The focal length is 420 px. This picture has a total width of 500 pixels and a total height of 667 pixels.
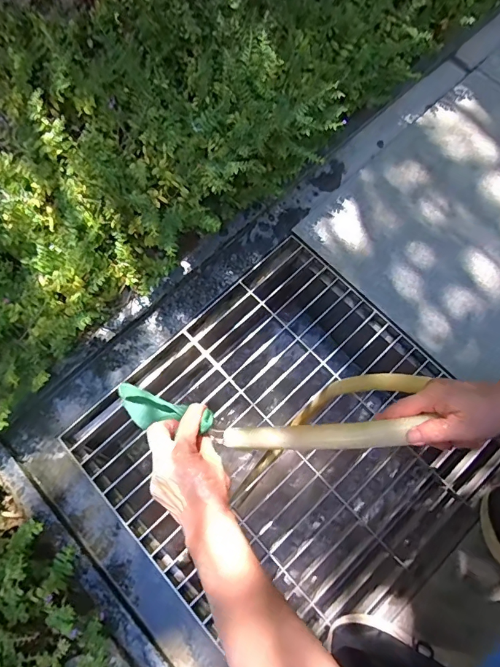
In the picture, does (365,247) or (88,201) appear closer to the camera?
(88,201)

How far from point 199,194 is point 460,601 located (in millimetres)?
789

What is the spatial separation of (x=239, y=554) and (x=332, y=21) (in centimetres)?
90.9

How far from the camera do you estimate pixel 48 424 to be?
755mm

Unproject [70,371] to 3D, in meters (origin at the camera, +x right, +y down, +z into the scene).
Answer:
(-0.327, 0.070, 0.760)

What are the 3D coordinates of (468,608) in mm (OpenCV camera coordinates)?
(347, 437, 660)

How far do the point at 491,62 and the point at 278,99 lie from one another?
584 millimetres

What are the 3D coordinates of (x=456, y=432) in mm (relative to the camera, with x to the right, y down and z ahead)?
(191, 91, 385)

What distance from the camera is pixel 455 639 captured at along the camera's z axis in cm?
65.5

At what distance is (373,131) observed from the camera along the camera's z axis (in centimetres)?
90.0

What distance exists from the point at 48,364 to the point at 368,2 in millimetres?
918

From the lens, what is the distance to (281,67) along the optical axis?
737mm

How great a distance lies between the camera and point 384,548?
2.236 feet

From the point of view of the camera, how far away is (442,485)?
2.291ft

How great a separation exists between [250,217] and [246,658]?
719mm

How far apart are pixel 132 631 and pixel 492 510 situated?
59.3 cm

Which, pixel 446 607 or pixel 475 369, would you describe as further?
pixel 475 369

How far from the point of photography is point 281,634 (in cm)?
32.4

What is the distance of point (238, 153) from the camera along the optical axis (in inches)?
27.42

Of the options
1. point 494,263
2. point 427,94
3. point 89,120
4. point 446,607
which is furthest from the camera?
point 427,94

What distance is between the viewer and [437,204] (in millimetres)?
845

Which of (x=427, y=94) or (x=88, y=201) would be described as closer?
(x=88, y=201)

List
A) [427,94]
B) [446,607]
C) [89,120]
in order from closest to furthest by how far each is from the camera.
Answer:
[446,607]
[89,120]
[427,94]
